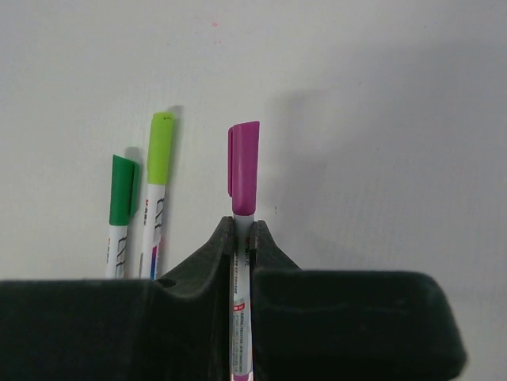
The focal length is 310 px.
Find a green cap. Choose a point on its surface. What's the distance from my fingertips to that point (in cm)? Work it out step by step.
Where the fingertips would meet: at (253, 223), depth ≈ 14.9 cm
Green cap: at (125, 170), depth ≈ 18.4 cm
Ahead = object depth - fingertip depth = 18.4 - 14.9 = 3.5 cm
Right of the fingertips ≈ -7.6 cm
Down from the fingertips ≈ -2.7 cm
Straight-line distance = √(ahead² + right² + down²) = √(3.5² + (-7.6)² + (-2.7)²) = 8.8 cm
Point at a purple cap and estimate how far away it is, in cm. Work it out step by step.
Location: (243, 135)
Opposite edges: (239, 214), (244, 123)
Size in pixels = √((244 - 239)² + (214 - 123)²) = 91 px
Physical size ≈ 3.9 cm
Depth = focal length · physical size / size in pixels = 310 · 3.9 / 91 = 13.3 cm
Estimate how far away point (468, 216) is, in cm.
15.6
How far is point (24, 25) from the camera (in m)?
0.208
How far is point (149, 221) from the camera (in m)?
0.181
